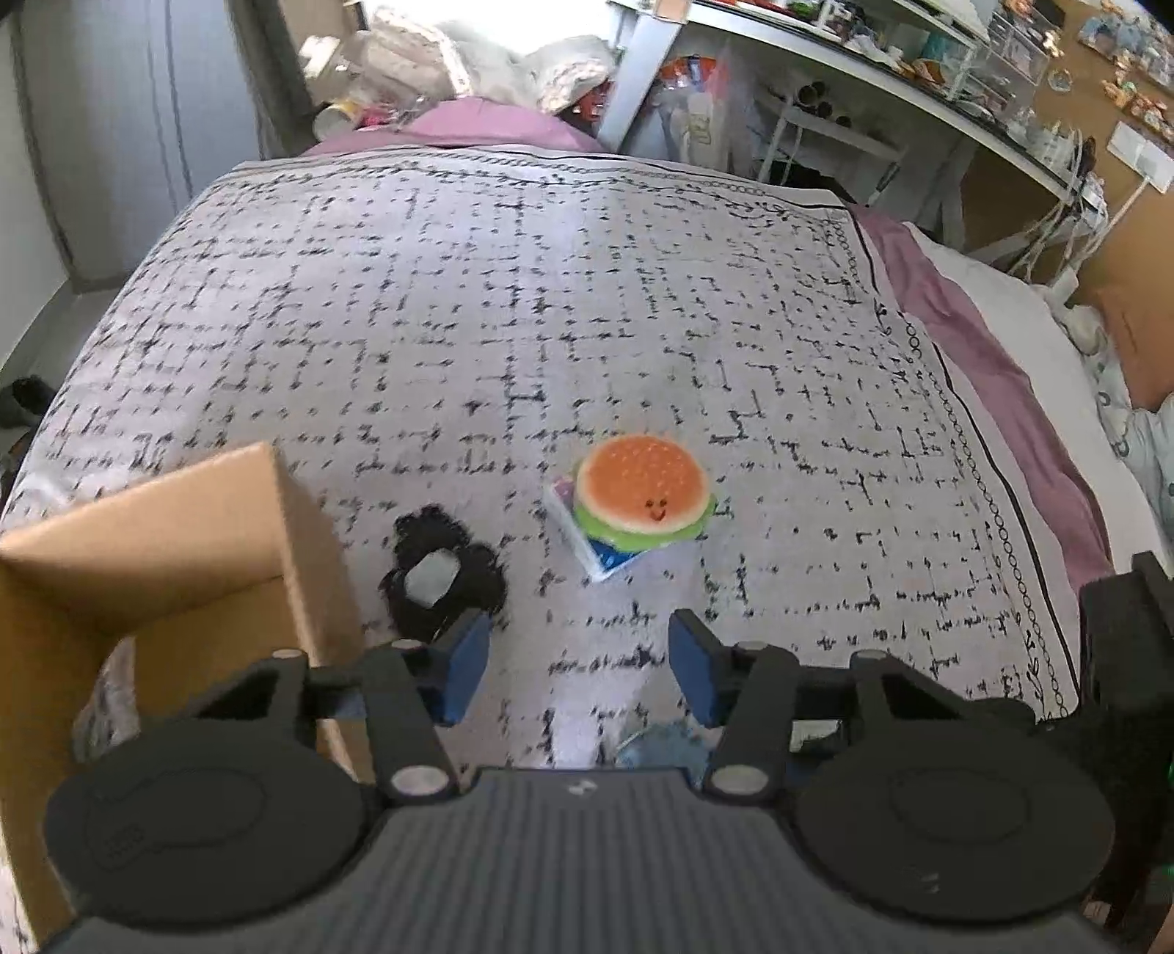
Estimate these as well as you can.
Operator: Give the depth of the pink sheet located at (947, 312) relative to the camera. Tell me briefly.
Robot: Close to 48.1 cm.
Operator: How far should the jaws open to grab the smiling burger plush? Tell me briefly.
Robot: Roughly 6.0 cm.
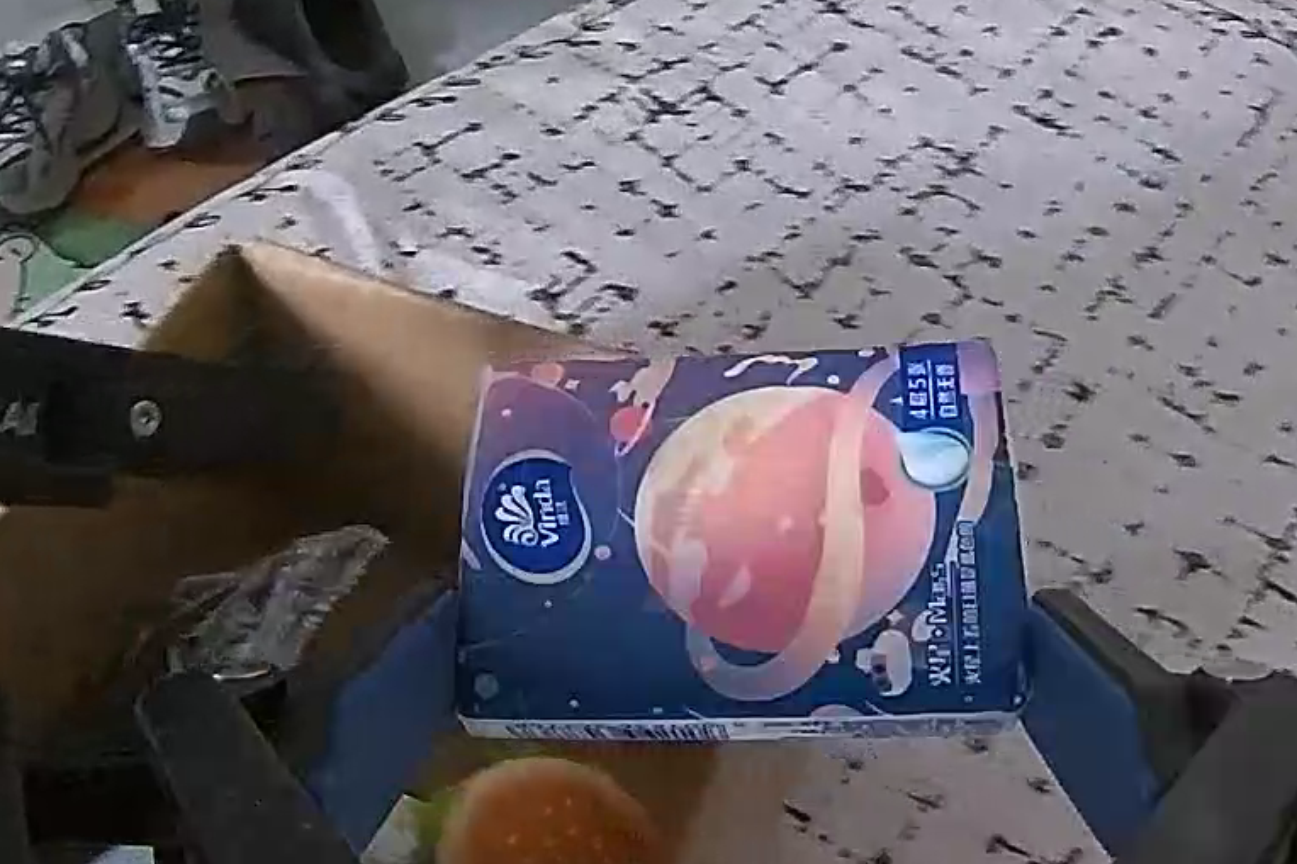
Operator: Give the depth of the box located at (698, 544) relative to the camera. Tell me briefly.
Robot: Close to 14.2 cm.
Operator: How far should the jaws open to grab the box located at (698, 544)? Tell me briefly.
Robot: Roughly 6.4 cm.
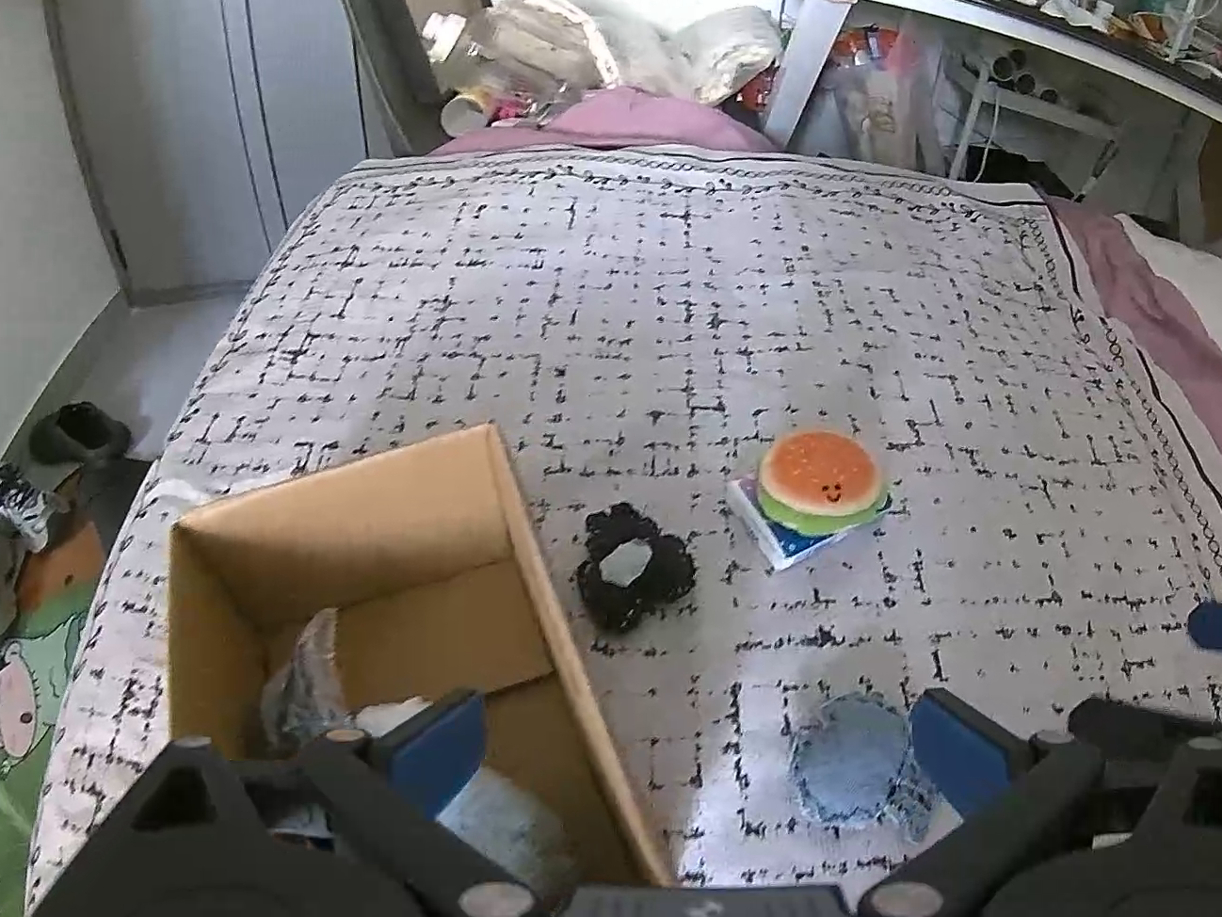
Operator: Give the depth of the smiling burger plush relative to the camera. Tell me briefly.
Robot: Close to 32.1 cm.
